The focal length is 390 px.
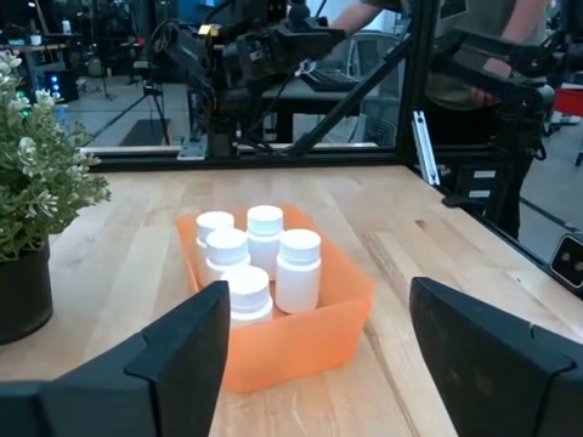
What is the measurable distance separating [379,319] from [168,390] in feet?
1.038

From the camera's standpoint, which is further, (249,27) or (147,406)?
(249,27)

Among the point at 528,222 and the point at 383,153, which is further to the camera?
the point at 528,222

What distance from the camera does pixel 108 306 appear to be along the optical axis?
36.2 centimetres

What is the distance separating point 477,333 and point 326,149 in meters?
0.731

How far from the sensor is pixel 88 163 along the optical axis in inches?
12.96

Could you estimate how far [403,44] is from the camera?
2.219ft

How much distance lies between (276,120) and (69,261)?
91.0 cm

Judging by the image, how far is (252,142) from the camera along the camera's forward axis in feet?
2.465

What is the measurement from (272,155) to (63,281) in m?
0.434

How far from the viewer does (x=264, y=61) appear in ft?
1.771

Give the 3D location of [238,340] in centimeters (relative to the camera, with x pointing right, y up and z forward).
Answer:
(-3.4, -7.9, 25.2)

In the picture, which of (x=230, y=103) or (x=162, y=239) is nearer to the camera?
(x=162, y=239)

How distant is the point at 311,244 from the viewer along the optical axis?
0.338m

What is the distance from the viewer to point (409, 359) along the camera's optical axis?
313 millimetres

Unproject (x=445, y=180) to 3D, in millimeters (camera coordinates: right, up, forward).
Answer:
(302, 75, 781)

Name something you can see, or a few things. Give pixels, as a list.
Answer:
- bottles (255, 260)

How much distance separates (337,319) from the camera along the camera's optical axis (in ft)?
0.899
